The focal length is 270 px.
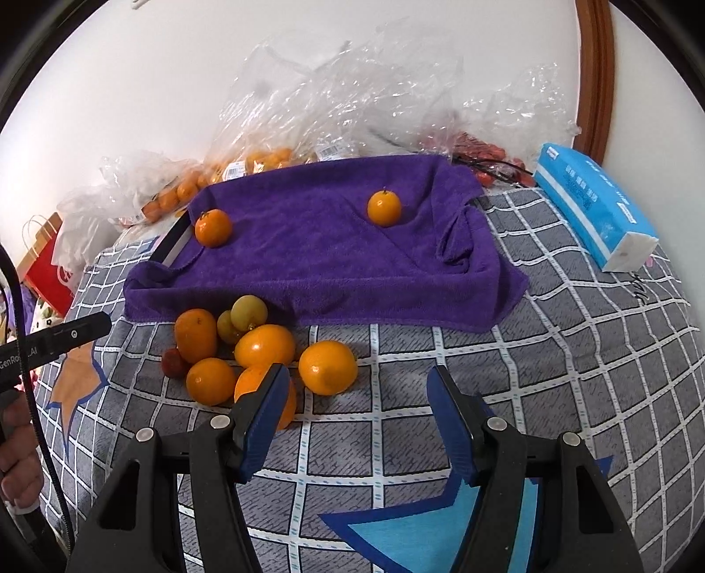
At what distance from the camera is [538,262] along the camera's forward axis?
199mm

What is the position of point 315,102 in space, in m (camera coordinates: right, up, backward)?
(-0.060, 0.279, -0.306)

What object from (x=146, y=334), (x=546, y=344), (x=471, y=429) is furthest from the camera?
(x=146, y=334)

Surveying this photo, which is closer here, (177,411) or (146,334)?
(177,411)

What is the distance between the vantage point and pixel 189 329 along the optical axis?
0.163m

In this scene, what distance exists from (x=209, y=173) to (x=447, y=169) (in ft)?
1.252

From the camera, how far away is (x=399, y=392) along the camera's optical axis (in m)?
0.152

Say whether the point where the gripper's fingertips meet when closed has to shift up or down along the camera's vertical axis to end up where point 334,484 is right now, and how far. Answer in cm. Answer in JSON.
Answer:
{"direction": "down", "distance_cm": 6.3}

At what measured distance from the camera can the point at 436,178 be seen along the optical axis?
0.870ft

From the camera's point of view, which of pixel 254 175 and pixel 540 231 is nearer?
pixel 540 231

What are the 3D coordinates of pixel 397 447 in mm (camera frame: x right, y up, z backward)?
(21, -80, -132)

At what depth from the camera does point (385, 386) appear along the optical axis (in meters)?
0.156

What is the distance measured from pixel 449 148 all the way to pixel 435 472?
1.094 feet

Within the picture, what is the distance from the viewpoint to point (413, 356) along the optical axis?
0.167 metres

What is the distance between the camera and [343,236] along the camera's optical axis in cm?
24.8

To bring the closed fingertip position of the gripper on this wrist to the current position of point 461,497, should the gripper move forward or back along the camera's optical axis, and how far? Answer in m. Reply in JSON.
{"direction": "back", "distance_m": 0.024}

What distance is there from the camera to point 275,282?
0.574ft

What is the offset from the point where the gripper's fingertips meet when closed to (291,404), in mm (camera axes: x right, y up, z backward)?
(-38, -21, -11)

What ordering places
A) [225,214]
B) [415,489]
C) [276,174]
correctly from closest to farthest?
[415,489]
[225,214]
[276,174]

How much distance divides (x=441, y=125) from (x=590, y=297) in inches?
9.65

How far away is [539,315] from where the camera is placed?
166 millimetres

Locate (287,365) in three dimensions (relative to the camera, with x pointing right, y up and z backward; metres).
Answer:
(-0.047, -0.044, -0.175)

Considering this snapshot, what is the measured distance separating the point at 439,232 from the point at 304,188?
0.180 m

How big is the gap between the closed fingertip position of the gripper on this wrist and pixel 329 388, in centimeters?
2.7

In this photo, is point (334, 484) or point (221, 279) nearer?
point (334, 484)

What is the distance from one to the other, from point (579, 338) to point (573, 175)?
172mm

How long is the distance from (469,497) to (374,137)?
369mm
